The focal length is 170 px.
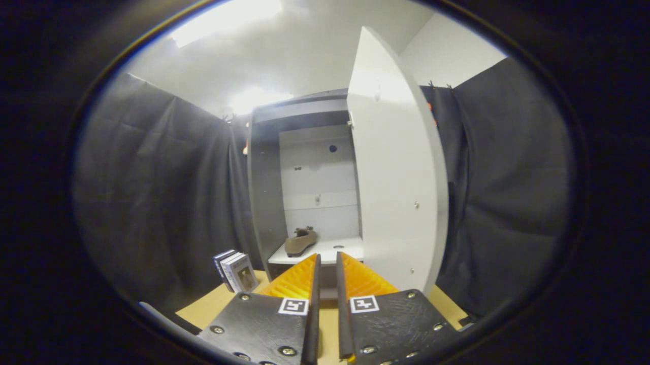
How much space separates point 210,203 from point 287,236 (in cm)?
54.2

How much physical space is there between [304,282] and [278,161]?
72.7 cm

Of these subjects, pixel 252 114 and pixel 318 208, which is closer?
pixel 252 114

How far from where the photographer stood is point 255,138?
20.07 inches

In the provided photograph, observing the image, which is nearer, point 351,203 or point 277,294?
point 277,294

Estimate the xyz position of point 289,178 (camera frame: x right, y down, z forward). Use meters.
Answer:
(-0.193, -0.057, 0.780)

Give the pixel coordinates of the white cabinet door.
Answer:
(396, 192)

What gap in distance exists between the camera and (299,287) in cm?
8.8

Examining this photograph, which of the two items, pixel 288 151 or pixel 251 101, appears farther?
pixel 251 101

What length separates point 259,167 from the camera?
53.8 cm

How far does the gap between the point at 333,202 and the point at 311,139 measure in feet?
1.185

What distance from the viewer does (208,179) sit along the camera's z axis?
0.825 m

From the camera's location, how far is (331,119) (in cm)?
62.6

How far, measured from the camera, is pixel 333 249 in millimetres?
576

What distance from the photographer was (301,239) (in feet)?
1.824

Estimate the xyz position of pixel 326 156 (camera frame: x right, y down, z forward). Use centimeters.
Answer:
(-1.3, -17.6, 76.6)

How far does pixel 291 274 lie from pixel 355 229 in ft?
2.275

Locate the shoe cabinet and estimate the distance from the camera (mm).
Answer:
(264, 203), 555 mm

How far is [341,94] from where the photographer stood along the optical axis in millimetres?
486
